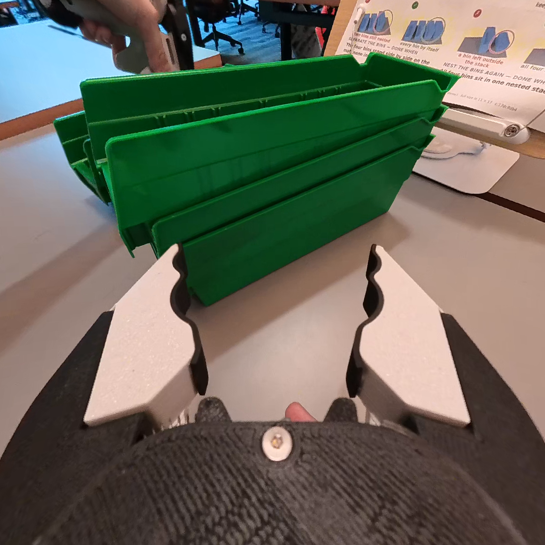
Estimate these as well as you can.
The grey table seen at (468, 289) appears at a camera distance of 26.3 cm.
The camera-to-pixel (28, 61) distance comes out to 78.3 cm.
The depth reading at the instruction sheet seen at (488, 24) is 24.9 cm.
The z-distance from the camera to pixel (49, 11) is 23.6 cm.
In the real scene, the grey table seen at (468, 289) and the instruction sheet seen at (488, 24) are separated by 27.1 cm, point to point.
